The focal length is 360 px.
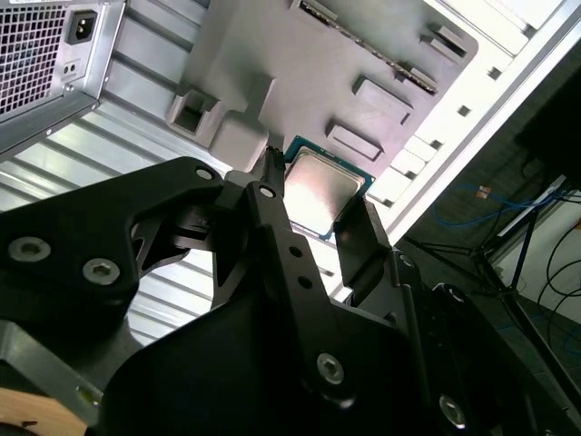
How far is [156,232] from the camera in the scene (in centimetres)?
9.9

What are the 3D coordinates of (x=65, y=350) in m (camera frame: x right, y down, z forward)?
(-0.039, 0.024, 0.062)

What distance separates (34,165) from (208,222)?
37.7cm

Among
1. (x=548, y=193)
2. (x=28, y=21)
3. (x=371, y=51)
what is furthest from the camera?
(x=548, y=193)

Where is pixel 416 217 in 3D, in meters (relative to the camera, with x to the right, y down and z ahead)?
(0.145, 0.003, 0.412)

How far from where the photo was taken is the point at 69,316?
0.063 m

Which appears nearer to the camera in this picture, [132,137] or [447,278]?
[132,137]

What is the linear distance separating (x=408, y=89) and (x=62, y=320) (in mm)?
331

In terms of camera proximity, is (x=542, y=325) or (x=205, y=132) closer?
(x=205, y=132)

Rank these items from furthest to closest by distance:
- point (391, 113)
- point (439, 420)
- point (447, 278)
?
point (447, 278), point (391, 113), point (439, 420)

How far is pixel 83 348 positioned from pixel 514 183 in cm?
153.5

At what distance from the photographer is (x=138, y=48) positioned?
32.3 cm

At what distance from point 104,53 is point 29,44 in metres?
0.093

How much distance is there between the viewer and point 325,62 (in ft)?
1.048

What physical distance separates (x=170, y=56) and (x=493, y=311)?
1.775m

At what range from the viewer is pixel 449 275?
4.878 feet

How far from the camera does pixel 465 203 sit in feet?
4.511

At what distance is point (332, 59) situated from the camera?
318 millimetres

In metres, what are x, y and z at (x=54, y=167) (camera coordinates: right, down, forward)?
(-0.257, -0.052, 0.388)

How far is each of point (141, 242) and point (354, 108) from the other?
0.942 feet

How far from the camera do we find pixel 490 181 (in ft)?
4.331

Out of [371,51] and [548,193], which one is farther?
[548,193]

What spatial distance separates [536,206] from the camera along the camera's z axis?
3.509 feet
